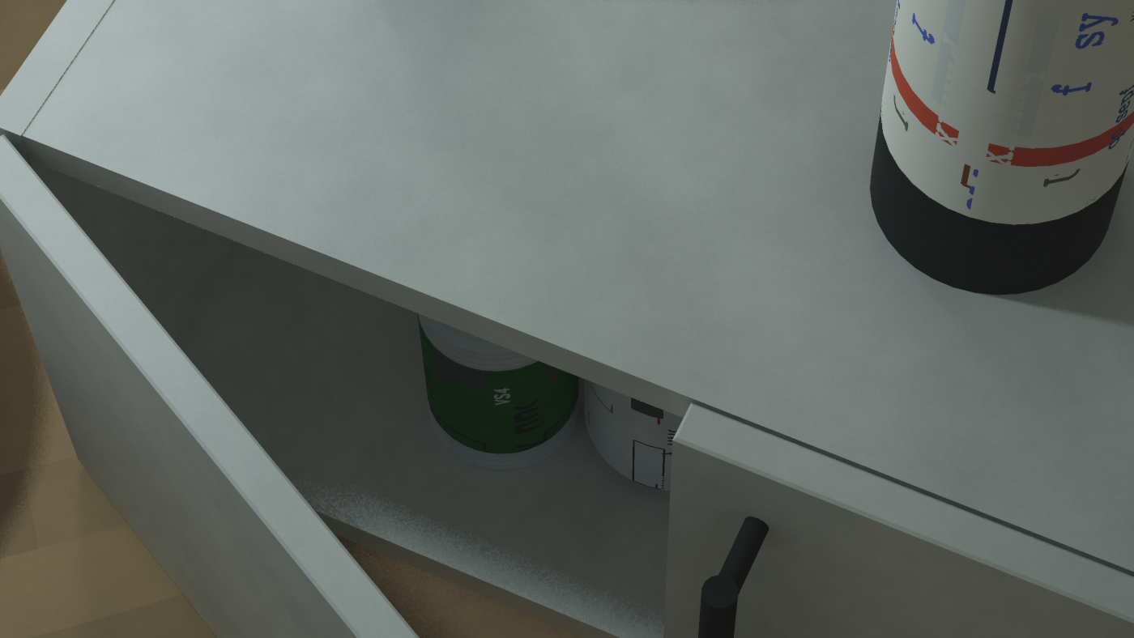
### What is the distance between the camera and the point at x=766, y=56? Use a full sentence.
The estimated depth of the point at x=766, y=56 from the camera is 85.7 centimetres.

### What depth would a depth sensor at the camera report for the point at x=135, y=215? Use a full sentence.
Measured from the camera, the point at x=135, y=215 is 95.4 centimetres away.

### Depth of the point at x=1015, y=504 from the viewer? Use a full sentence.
Measured from the camera, the point at x=1015, y=504 is 77.3 centimetres away.

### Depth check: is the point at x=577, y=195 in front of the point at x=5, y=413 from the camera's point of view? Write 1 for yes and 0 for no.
1

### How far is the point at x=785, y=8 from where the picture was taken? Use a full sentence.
Along the camera's viewing axis, the point at x=785, y=8 is 86.7 centimetres out.

